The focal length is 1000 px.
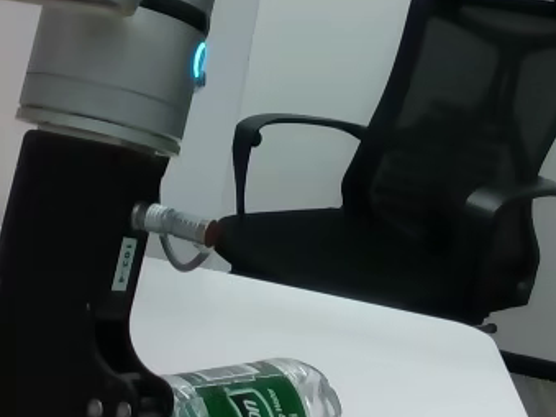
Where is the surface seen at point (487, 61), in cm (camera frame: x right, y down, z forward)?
(46.5, -32.8, 224.5)

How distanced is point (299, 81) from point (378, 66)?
20.2 cm

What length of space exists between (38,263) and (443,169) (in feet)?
6.514

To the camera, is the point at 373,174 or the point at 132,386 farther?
the point at 373,174

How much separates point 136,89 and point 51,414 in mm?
99

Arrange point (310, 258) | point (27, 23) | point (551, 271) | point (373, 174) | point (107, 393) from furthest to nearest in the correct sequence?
point (551, 271)
point (373, 174)
point (310, 258)
point (27, 23)
point (107, 393)

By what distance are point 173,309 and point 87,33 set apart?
1.397 ft

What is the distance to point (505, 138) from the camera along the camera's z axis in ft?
7.153

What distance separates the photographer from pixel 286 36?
2.530 m

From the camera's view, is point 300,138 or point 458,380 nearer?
point 458,380

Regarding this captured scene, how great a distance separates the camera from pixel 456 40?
229.0 cm

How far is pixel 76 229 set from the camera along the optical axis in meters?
0.295

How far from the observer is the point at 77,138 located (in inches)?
11.61

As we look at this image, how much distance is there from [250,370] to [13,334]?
0.186 metres

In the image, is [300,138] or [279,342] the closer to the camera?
[279,342]

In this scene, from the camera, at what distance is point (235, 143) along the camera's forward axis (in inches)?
80.67

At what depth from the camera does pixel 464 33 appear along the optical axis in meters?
2.281

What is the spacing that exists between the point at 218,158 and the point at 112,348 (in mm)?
549

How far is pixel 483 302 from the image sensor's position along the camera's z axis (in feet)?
6.342

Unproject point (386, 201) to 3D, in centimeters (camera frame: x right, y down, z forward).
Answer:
(24.6, -1.8, 230.0)

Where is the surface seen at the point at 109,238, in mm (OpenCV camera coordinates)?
(-51, 9, 298)

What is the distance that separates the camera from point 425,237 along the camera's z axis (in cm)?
222.4

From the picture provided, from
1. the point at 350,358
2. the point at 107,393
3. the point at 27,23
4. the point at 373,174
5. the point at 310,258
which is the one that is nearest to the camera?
the point at 107,393
